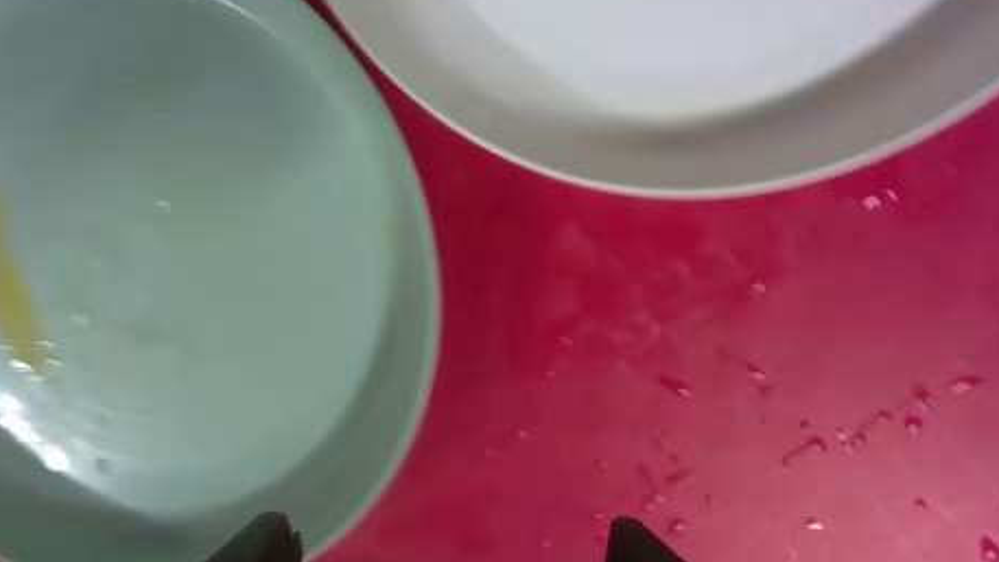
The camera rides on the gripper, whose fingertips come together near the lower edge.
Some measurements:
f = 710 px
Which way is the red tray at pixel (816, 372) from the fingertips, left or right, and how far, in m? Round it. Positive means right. 0.09
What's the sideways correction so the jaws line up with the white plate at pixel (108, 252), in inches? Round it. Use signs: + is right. -4
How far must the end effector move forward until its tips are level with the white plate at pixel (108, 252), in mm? 119
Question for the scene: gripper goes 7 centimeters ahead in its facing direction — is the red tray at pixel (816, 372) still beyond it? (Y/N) Y.
